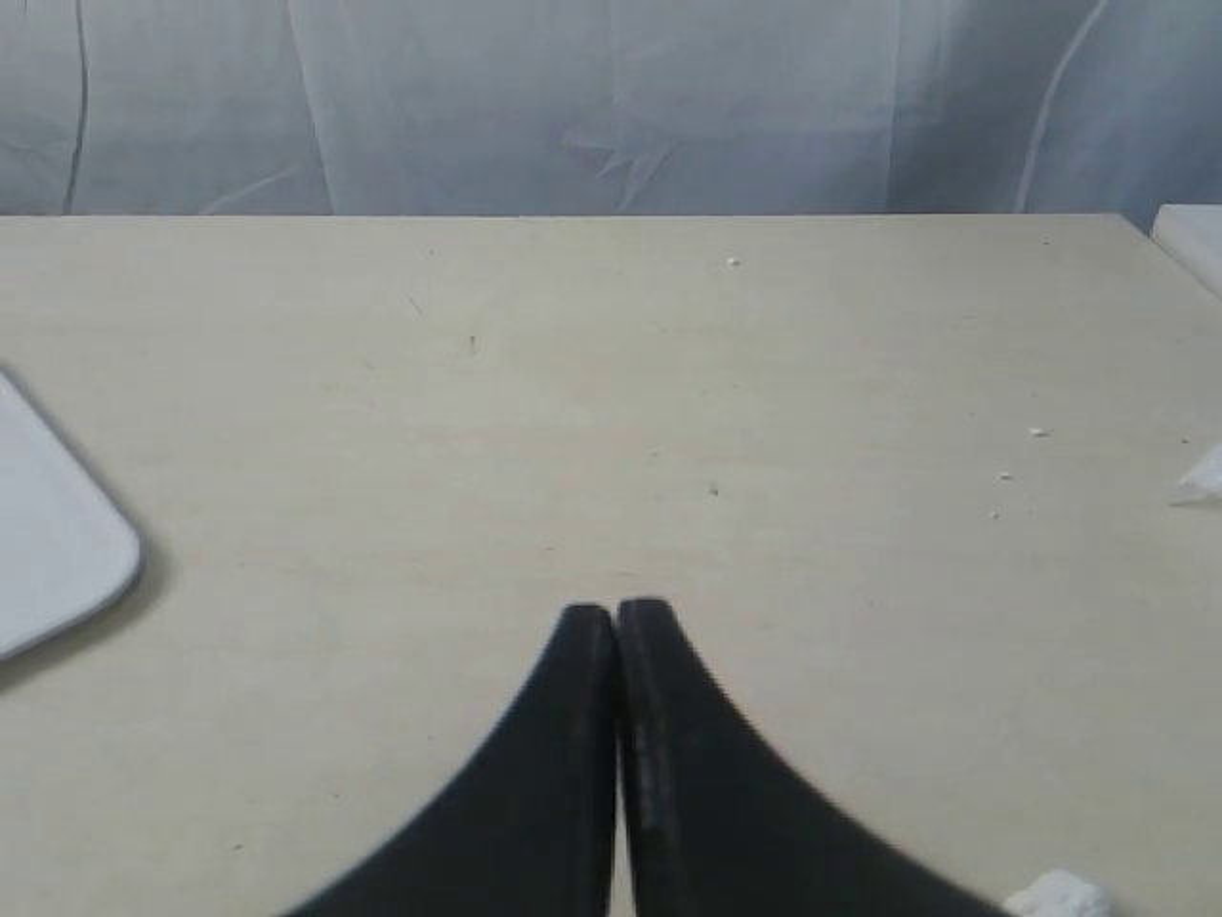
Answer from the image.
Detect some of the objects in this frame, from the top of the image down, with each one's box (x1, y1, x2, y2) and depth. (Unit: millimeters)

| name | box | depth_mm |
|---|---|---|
| white plastic tray | [1151, 204, 1222, 296] | 586 |
| white plastic tray | [0, 371, 141, 659] | 379 |
| crumpled white paper | [1172, 443, 1222, 504] | 409 |

